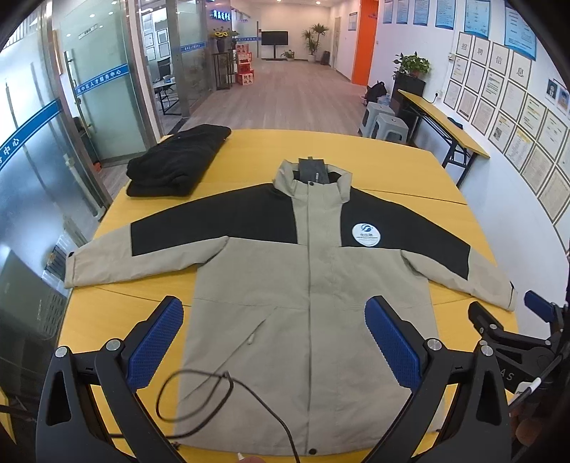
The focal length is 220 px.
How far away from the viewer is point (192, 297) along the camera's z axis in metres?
0.421

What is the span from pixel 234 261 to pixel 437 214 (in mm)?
640

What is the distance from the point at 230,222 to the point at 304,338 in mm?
322

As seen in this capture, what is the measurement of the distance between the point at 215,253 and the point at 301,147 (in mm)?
530

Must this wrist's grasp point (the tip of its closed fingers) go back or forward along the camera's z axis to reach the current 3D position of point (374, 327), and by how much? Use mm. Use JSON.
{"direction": "back", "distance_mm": 32}

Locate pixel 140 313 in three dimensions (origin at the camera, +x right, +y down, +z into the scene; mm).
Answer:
(-297, 173, 387)

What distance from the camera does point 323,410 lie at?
28.0 cm

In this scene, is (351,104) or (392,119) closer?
(392,119)

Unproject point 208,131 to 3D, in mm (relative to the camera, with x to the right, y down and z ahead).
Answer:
(-267, -402, 759)

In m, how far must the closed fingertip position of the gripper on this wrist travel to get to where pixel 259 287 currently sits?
0.309

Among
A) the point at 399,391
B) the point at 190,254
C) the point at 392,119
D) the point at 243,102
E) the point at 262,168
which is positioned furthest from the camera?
the point at 243,102

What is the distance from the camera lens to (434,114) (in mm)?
1444

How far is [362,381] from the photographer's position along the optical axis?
0.307 metres

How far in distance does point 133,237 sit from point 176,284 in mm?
219

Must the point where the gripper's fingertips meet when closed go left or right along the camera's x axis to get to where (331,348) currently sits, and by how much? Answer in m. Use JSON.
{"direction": "right", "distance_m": 0.101}

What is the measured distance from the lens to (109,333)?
1.138 feet

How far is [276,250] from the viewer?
0.474 metres

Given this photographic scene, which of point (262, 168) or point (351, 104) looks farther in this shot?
point (351, 104)

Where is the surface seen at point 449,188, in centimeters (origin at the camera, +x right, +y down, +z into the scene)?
(70.0, -18.7, 66.6)

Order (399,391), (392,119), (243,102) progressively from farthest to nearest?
(243,102)
(392,119)
(399,391)

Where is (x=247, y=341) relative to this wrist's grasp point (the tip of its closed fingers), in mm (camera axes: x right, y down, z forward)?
(-53, 163, 235)

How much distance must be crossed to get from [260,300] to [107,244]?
47.9cm

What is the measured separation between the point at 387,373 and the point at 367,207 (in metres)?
0.428

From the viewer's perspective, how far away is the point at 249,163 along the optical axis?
70.9 cm

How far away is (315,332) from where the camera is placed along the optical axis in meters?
0.374

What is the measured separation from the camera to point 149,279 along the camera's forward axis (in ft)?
1.446

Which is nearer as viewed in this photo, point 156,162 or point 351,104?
point 156,162
